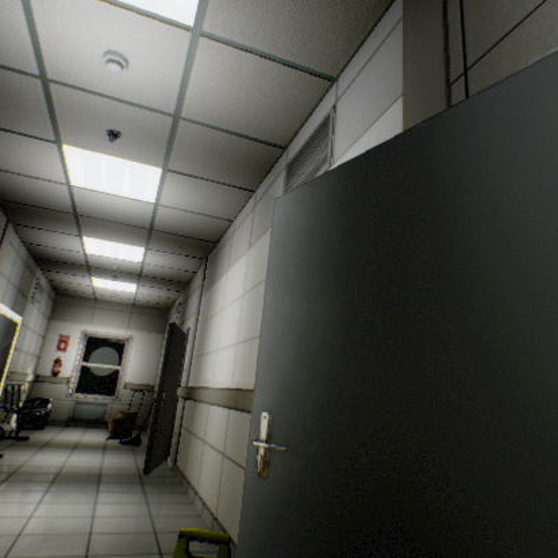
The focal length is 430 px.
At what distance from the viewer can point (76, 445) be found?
27.7 feet

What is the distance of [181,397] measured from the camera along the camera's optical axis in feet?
22.9

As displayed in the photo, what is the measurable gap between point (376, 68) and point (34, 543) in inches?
158

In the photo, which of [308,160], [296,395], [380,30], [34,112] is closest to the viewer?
[296,395]

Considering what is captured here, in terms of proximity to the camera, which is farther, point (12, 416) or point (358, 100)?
point (12, 416)

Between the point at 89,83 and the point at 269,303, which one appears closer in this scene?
the point at 269,303

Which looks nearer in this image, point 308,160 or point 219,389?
point 308,160

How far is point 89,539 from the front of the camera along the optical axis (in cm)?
353

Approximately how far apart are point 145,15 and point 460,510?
2.95m

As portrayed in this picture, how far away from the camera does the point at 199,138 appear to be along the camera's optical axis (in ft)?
12.7

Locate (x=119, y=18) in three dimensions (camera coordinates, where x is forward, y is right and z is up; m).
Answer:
(2.62, -0.99, 1.64)

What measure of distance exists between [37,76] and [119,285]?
7.44 metres

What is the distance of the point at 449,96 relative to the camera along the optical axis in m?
1.69

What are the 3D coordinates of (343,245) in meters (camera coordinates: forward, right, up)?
(1.59, 0.24, 0.13)

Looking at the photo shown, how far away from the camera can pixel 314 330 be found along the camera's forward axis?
1.63 m

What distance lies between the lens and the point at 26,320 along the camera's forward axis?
9215 mm

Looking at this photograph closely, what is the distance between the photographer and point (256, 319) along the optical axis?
153 inches

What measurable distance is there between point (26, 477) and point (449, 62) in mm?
6174

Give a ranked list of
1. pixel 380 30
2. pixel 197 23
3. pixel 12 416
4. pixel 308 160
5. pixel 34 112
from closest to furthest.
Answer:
pixel 380 30 → pixel 197 23 → pixel 308 160 → pixel 34 112 → pixel 12 416

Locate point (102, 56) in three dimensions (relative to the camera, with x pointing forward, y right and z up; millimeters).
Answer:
(2964, -1234, 1569)

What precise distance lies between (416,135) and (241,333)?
3.19 metres

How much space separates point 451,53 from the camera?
1730 millimetres

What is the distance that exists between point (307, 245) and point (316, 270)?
0.14m
